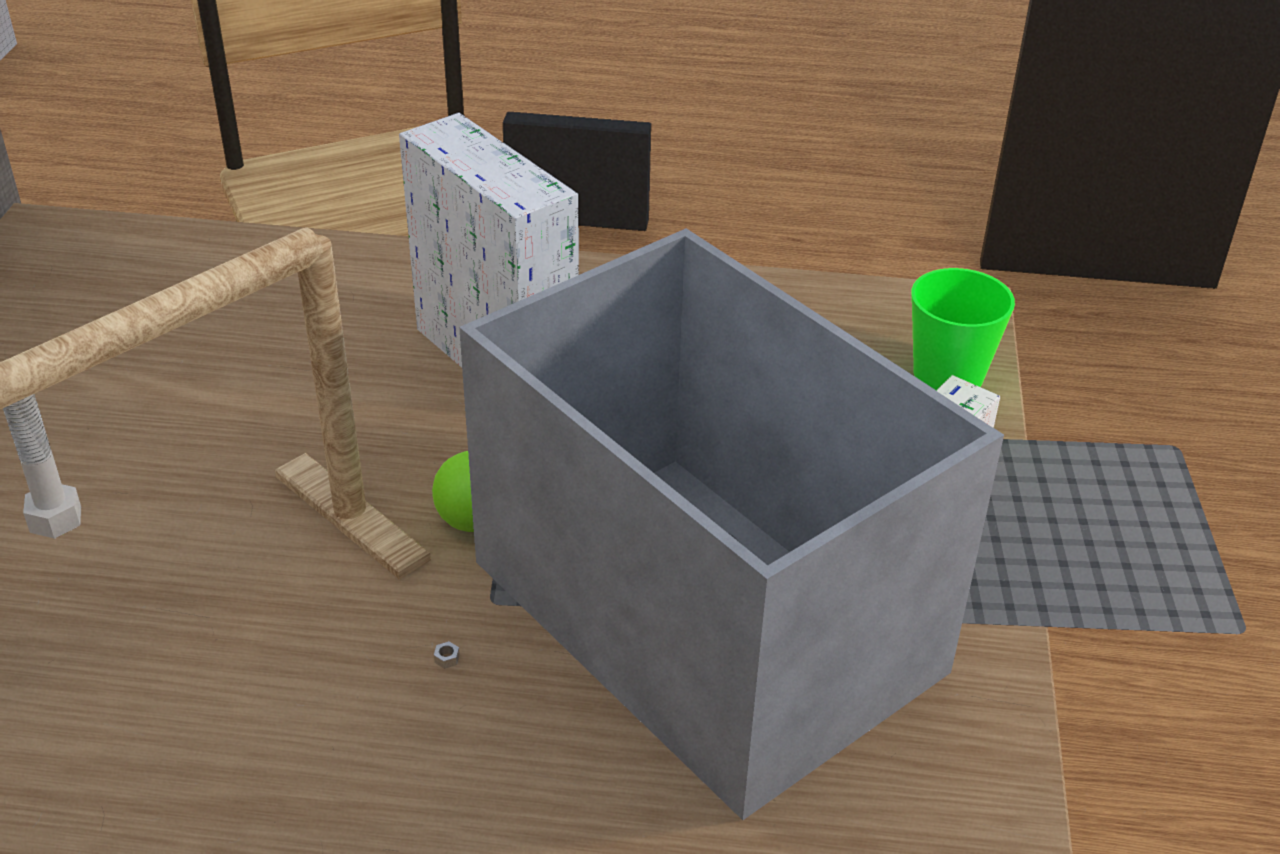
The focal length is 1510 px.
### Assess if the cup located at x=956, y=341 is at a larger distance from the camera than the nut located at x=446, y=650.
yes

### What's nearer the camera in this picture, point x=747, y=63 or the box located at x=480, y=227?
the box located at x=480, y=227

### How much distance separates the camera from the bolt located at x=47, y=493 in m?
about 0.96 meters

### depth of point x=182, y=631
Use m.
about 1.09 meters

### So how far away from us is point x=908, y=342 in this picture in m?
about 1.38 meters

